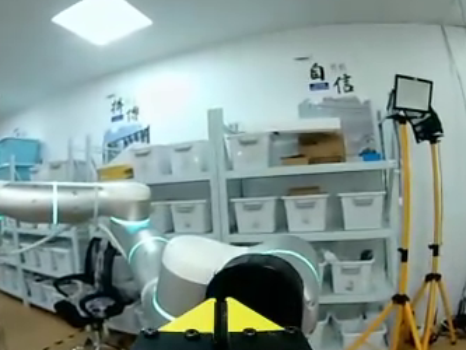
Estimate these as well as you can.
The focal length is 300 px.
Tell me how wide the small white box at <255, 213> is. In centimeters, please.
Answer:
26.0 cm, roughly.
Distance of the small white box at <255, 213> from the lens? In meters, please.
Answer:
About 1.868 m.
